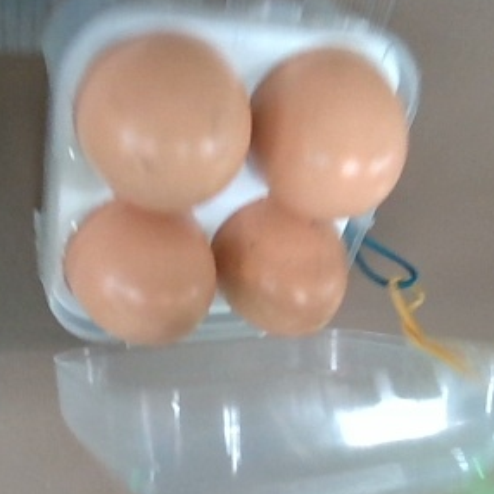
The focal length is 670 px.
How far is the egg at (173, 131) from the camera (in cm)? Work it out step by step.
Physical size ≈ 4.5 cm
Endpoints: (105, 49), (221, 189)
Size in the image = √((221 - 105)² + (189 - 49)²) = 182 px
Depth = focal length · physical size / size in the image = 670 · 4.5 / 182 = 16.6 cm
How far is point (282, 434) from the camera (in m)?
0.276
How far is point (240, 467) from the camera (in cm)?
27.1
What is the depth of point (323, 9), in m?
0.203
